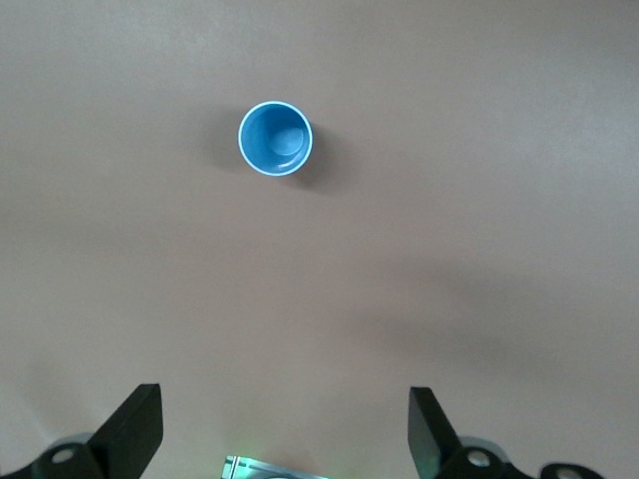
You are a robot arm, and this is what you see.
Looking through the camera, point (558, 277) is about 58.8 centimeters away.
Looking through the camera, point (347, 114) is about 54.1 centimeters away.
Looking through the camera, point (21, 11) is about 52.0 centimeters away.
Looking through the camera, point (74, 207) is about 58.2 centimeters away.
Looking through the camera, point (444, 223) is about 57.4 centimeters away.
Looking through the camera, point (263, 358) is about 63.4 centimeters away.
